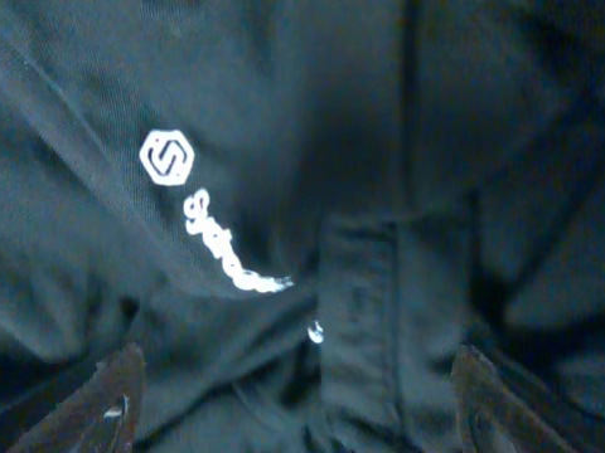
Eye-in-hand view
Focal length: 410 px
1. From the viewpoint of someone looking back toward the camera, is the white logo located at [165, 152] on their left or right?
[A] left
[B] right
[B]
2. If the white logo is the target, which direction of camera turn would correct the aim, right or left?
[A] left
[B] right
[A]
